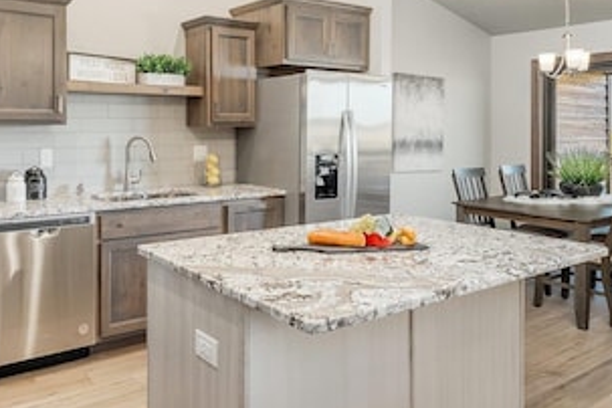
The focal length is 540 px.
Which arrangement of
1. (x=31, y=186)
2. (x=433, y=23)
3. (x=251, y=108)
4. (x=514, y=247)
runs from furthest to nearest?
1. (x=433, y=23)
2. (x=251, y=108)
3. (x=31, y=186)
4. (x=514, y=247)

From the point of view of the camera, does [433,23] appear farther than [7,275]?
Yes

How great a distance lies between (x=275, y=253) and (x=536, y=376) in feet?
6.77

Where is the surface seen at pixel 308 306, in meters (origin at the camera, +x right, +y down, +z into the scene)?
(-0.01, 0.26, 1.53)

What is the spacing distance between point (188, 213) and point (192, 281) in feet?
5.80

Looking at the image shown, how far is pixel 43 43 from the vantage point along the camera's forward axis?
2991 millimetres

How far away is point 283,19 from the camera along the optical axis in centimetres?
398

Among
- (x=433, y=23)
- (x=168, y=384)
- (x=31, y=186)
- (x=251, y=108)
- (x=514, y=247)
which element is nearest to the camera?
(x=168, y=384)

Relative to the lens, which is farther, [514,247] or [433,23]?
[433,23]

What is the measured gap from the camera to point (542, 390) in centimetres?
337

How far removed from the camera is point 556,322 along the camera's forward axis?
4480 mm

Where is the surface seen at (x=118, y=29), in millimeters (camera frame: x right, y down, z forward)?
(-1400, -1303, 3740)

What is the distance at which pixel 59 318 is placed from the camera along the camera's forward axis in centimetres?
300

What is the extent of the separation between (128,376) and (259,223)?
55.8 inches

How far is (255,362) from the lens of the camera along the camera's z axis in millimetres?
1670

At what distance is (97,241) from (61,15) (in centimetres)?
143

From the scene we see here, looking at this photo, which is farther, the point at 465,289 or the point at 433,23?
the point at 433,23

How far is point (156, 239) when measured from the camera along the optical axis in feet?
11.2

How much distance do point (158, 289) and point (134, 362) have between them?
4.77 ft

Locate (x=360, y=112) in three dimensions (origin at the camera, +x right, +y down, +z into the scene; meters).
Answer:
(0.38, -0.73, 4.36)

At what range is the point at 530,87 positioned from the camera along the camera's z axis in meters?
6.62

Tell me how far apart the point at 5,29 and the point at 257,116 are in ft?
6.75

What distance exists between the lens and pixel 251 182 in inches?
176
